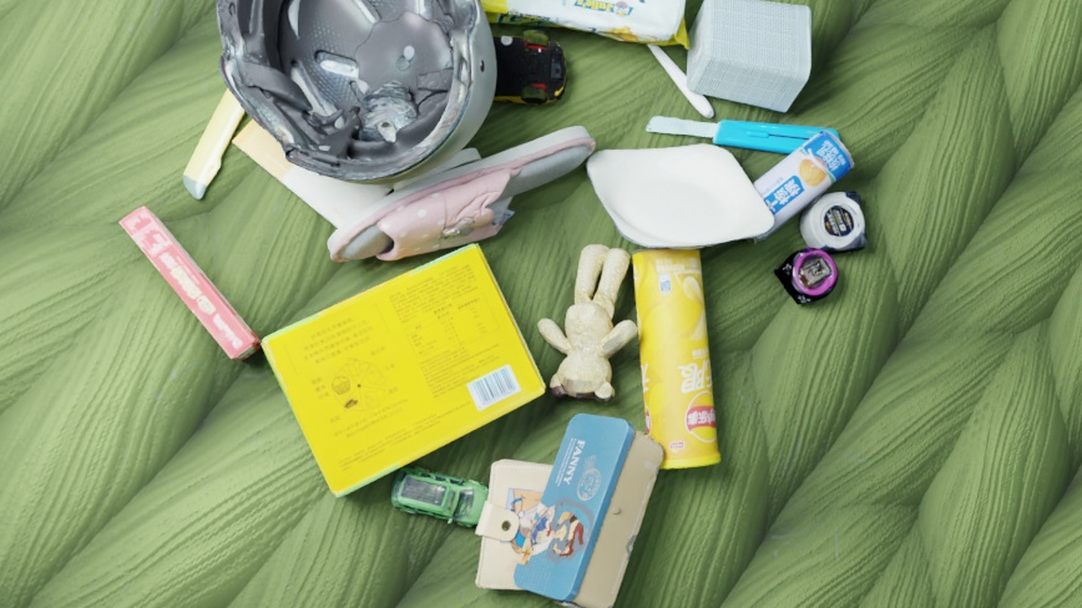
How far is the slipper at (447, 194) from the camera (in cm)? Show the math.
Edges: (327, 247), (594, 151)
Real size across the view ~ 26.6 cm
Size in pixels = sqrt((594 - 327)**2 + (247 - 151)**2) = 284 px
Focal length ~ 1140 px
Depth = focal length * real size / size in pixels = 1140 * 26.6 / 284 = 106.8 cm
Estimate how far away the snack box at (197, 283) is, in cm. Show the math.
Edges: (131, 212), (250, 355)
Real size across the view ~ 16.5 cm
Size in pixels = sqrt((250 - 131)**2 + (355 - 212)**2) = 186 px
Depth = focal length * real size / size in pixels = 1140 * 16.5 / 186 = 101.1 cm
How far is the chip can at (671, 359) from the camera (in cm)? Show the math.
Edges: (664, 249), (685, 468)
Real size across the view ~ 21.6 cm
Size in pixels = sqrt((685 - 664)**2 + (468 - 249)**2) = 220 px
Depth = focal length * real size / size in pixels = 1140 * 21.6 / 220 = 111.9 cm
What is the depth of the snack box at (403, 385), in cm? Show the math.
Edges: (295, 419), (512, 315)
Real size across the view ~ 22.1 cm
Size in pixels = sqrt((512 - 295)**2 + (419 - 315)**2) = 241 px
Depth = focal length * real size / size in pixels = 1140 * 22.1 / 241 = 104.5 cm
